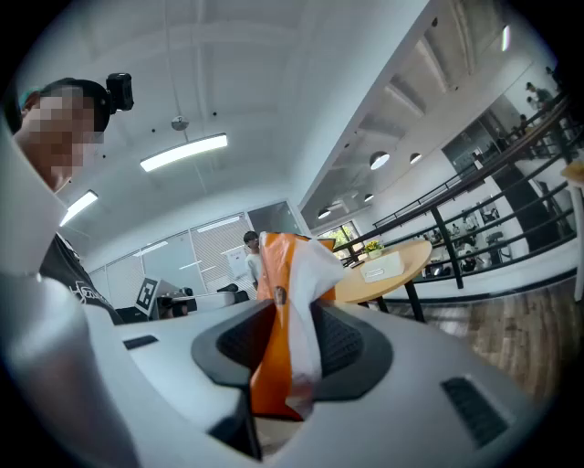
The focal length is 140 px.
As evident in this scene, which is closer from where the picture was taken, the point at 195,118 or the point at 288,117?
the point at 195,118

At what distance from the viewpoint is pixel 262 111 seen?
1867mm

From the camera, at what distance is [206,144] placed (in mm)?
1348

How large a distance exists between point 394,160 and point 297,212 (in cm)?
471.6

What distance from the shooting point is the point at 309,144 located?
1783mm

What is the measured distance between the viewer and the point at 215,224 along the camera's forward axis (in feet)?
7.012

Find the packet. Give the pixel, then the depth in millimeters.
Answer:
(287, 312), 101 millimeters

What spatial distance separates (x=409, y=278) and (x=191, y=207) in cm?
290.3

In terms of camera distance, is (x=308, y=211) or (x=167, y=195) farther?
(x=308, y=211)

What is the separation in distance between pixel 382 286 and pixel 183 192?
3.084 m

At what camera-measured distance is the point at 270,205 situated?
2545mm

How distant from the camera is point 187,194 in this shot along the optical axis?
2126 mm

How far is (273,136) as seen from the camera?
2.424m

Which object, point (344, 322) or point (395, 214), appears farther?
point (395, 214)

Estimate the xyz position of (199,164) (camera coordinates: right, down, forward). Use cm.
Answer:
(-180.9, -129.1, 219.6)

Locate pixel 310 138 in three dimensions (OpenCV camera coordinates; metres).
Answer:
(0.248, -1.313, 1.707)

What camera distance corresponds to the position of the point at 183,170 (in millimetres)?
2085

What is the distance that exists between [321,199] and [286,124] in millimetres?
3580
